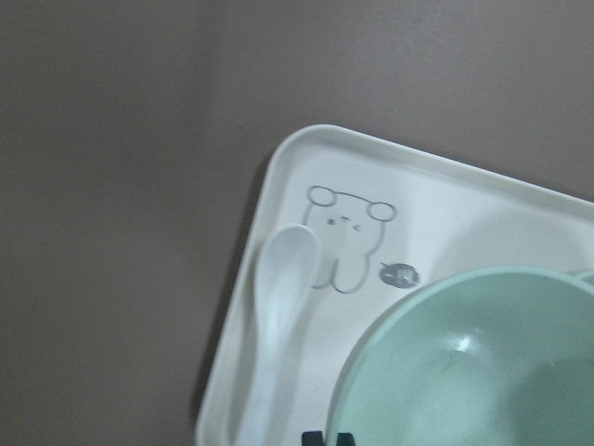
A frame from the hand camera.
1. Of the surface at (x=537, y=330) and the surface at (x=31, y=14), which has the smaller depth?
the surface at (x=537, y=330)
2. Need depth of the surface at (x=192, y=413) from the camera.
approx. 26.1 cm
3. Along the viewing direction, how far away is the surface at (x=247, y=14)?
approx. 25.8 cm
